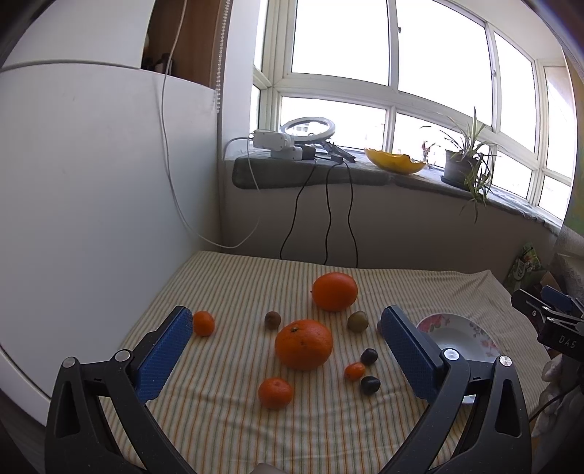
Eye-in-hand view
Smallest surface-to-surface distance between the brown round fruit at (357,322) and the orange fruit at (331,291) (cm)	2 cm
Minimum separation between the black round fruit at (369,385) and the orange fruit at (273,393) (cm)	8 cm
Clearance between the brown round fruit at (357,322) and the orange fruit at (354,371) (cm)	7 cm
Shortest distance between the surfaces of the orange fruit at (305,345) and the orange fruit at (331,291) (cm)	7 cm
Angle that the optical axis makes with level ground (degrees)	26 deg
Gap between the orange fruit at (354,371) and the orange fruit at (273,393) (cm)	7 cm
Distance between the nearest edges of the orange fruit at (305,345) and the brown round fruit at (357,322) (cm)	7 cm
